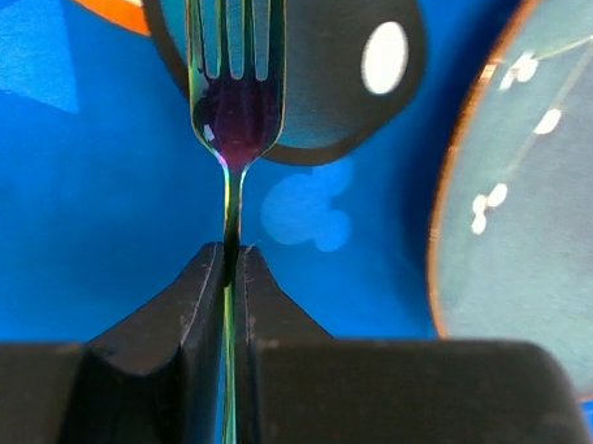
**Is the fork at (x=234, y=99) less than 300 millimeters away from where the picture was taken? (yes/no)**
yes

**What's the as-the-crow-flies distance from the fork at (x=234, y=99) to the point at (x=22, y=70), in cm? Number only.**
5.2

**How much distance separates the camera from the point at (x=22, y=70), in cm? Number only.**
11.6

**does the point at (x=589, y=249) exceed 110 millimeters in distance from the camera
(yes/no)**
yes

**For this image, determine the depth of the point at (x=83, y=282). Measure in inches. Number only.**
5.8

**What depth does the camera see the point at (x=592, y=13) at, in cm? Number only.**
15.9

